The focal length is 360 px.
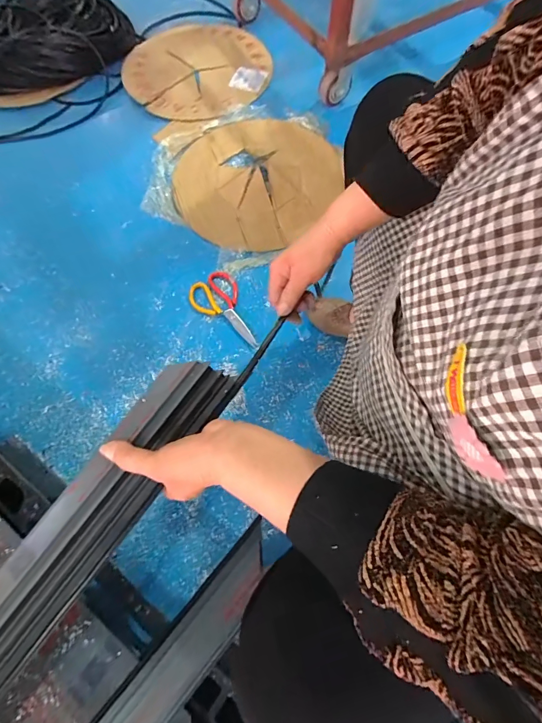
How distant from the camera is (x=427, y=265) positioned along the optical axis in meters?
0.24

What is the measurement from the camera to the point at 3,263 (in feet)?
2.93

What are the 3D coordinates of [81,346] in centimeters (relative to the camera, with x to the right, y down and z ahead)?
(-42.8, -3.4, 81.8)

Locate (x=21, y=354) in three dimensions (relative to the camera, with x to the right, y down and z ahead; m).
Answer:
(-0.559, -0.015, 0.810)

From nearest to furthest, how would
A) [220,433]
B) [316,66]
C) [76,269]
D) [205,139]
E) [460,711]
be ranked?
[460,711] → [220,433] → [76,269] → [205,139] → [316,66]

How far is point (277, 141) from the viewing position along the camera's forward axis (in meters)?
1.01

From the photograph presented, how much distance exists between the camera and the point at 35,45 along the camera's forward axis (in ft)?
3.54

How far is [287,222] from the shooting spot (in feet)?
3.04

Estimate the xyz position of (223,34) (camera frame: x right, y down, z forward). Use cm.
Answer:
(-16.1, -110.2, 122.0)

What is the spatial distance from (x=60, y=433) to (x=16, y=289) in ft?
1.28

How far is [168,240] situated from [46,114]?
63.1 centimetres

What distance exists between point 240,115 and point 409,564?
123.0cm

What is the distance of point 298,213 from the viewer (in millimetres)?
931

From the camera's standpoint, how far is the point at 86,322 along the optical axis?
2.758 ft

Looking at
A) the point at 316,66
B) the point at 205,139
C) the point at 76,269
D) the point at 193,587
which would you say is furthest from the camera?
the point at 316,66

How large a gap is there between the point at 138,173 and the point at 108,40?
52.0 cm

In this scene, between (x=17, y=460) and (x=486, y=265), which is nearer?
(x=486, y=265)

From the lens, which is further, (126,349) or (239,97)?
(239,97)

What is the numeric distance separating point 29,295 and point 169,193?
0.44 meters

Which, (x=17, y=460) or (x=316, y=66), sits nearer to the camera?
(x=17, y=460)

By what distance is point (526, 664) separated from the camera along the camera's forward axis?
0.563ft

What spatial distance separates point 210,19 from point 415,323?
1554 mm

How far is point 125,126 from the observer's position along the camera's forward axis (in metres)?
1.08
